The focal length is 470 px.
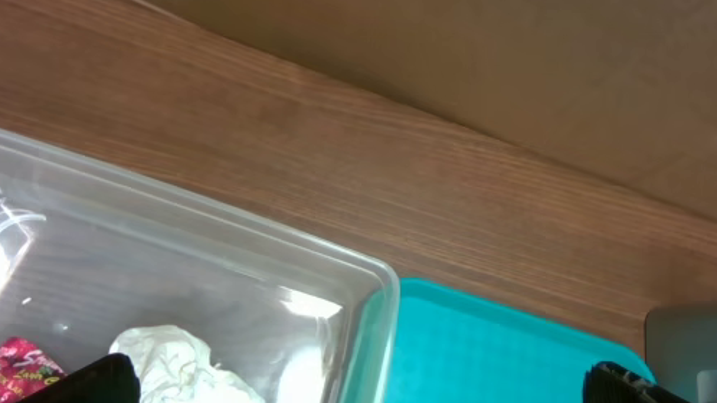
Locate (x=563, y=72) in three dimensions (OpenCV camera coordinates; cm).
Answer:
(18.7, -11.7, 42.6)

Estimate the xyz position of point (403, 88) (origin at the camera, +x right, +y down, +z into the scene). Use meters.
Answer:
(0.048, -0.119, 0.499)

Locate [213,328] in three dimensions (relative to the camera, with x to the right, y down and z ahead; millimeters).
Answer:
(-115, 102, 370)

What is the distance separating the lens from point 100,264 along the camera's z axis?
14.43 inches

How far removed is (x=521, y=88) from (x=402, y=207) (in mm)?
164

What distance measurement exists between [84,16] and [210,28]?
0.388 feet

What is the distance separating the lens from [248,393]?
0.340 metres

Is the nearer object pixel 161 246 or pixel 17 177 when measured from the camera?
pixel 17 177

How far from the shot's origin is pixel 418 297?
42.7 cm

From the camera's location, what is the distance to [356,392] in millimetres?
347

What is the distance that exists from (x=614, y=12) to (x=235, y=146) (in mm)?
338

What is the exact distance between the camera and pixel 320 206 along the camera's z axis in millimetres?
444

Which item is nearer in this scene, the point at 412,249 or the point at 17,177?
the point at 17,177

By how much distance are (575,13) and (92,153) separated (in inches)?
16.47

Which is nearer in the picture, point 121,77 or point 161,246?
point 161,246

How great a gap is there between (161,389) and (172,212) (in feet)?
0.392

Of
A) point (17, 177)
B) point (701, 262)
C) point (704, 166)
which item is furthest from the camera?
point (701, 262)

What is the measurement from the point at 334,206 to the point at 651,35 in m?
0.300

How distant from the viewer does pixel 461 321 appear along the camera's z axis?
430mm

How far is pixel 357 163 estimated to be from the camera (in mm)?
473

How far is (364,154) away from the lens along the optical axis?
48.0 cm

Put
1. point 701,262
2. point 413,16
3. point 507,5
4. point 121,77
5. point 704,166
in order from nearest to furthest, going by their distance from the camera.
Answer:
1. point 507,5
2. point 413,16
3. point 121,77
4. point 704,166
5. point 701,262

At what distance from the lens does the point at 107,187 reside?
0.321m
